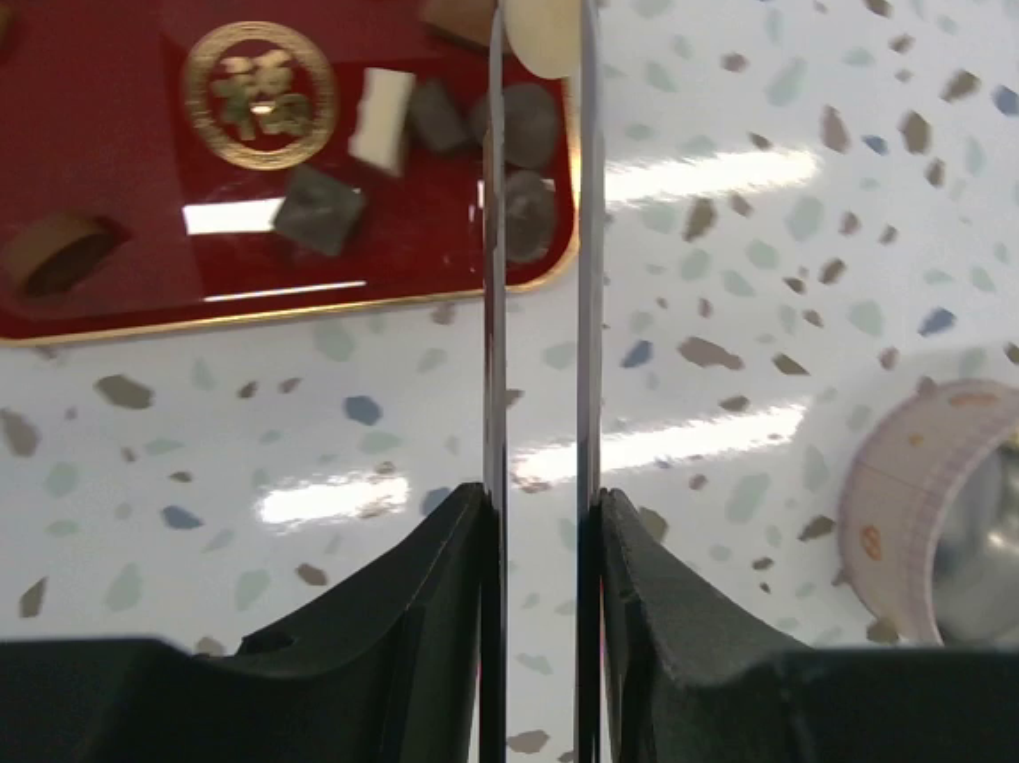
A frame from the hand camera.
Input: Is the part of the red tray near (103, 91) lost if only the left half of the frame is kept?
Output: no
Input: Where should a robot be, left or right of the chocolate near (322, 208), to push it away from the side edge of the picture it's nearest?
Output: left
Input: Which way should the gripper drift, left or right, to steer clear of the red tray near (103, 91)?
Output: right
